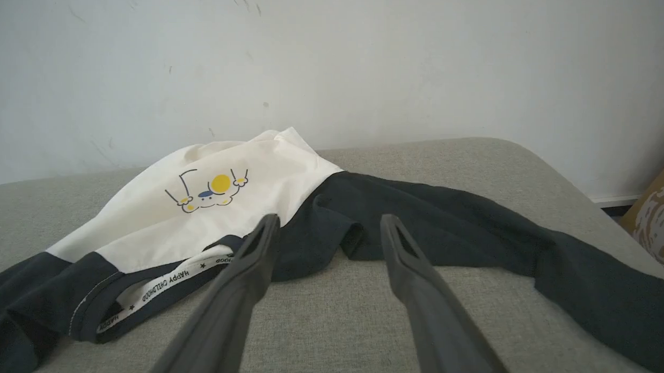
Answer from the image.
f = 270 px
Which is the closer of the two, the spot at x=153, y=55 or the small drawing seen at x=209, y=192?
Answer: small drawing seen at x=209, y=192
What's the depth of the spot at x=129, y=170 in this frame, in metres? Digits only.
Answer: 0.429
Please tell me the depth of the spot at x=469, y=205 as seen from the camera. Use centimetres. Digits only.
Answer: 27.8
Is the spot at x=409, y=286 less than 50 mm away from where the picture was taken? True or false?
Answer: false
